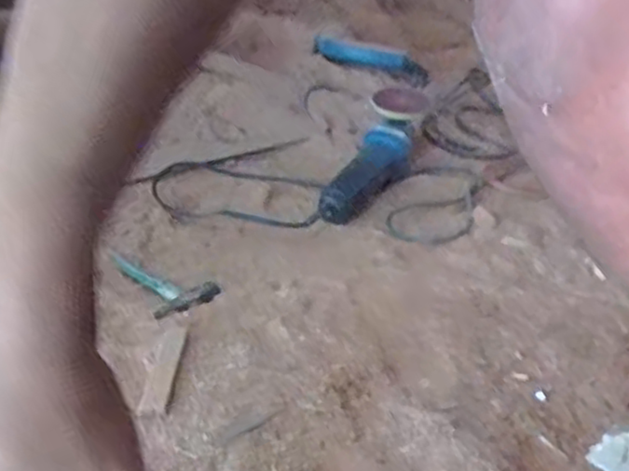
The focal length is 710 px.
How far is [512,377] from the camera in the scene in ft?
2.38

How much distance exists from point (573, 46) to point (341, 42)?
1.06m

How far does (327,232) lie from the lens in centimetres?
93.4

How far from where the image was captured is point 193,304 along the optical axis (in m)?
0.78

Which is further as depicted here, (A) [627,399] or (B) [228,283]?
(B) [228,283]

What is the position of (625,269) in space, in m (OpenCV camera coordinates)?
(0.153, 0.017, 0.355)

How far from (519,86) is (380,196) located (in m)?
0.73

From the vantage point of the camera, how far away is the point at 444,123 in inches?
49.38

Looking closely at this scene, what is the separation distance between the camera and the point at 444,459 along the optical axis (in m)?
0.63

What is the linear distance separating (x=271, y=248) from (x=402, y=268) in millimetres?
163

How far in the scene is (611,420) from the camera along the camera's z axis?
69.3 centimetres

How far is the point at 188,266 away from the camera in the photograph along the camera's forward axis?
0.84 metres

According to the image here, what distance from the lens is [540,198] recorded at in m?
1.05

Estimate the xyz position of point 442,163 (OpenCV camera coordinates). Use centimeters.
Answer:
(20.0, -11.3, 112.5)

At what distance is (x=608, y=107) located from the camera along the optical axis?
0.28m

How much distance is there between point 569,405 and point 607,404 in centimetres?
3.7

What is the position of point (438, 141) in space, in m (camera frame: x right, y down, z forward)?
(0.208, -0.157, 1.204)

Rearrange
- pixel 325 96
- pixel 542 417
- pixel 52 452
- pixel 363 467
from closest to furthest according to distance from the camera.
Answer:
pixel 52 452
pixel 363 467
pixel 542 417
pixel 325 96

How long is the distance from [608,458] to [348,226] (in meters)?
0.43

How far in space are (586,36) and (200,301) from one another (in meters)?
0.58

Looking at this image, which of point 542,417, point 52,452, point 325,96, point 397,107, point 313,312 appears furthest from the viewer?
point 325,96

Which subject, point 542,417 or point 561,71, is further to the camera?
point 542,417

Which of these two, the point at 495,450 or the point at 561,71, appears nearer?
the point at 561,71
